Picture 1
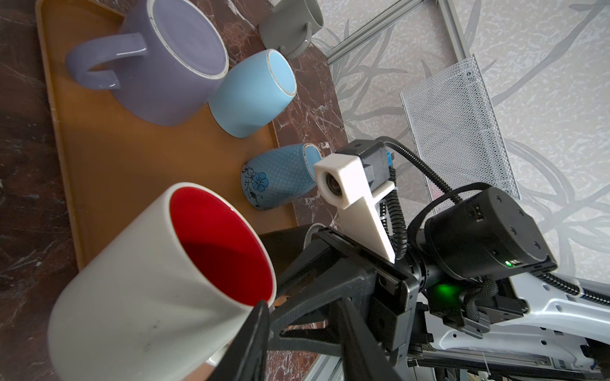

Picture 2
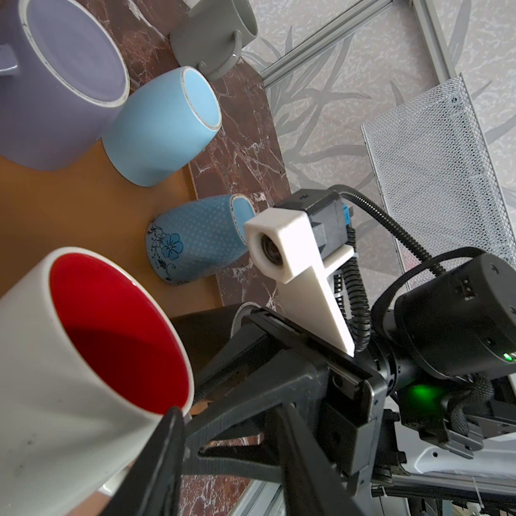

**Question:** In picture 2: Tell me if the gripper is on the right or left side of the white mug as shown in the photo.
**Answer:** right

